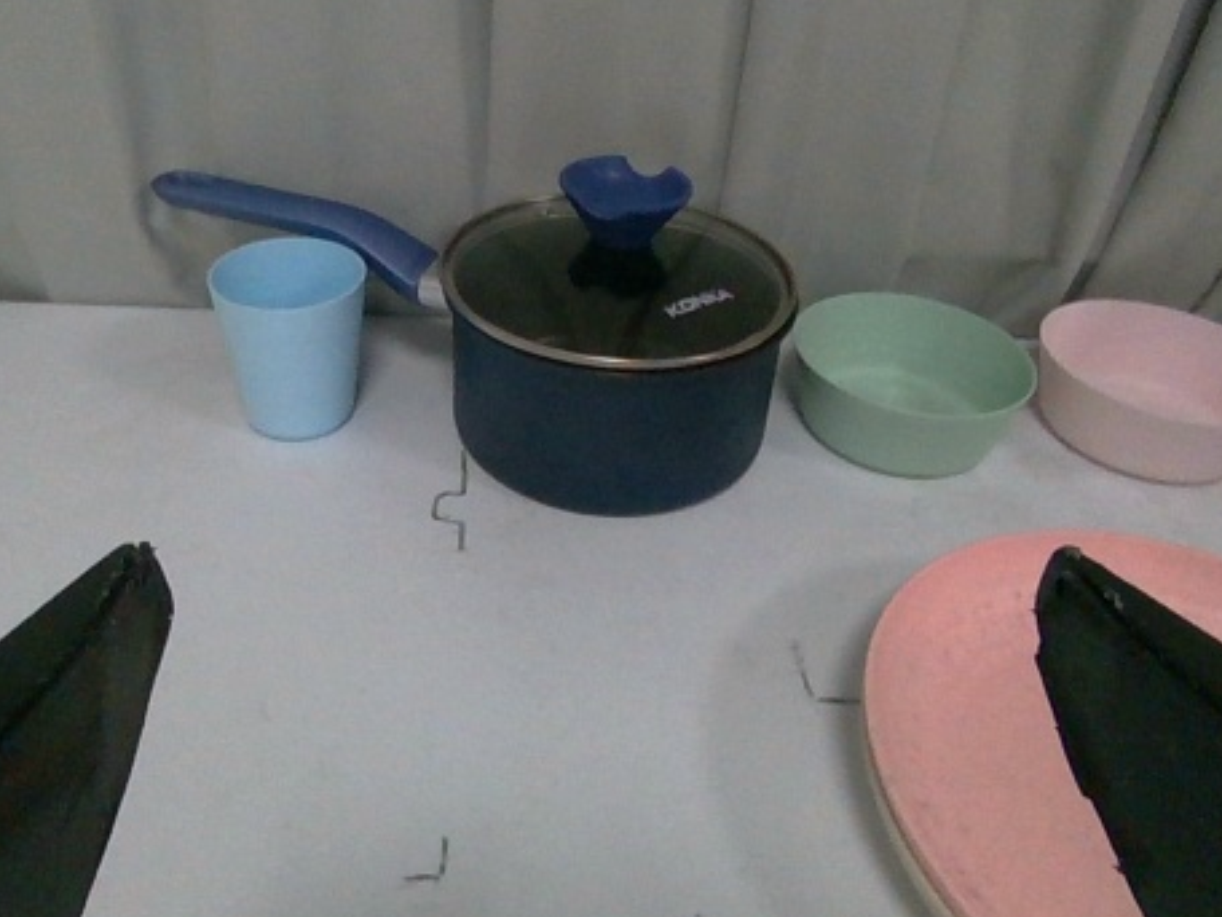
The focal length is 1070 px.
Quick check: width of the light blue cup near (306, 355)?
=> 2.6 inches
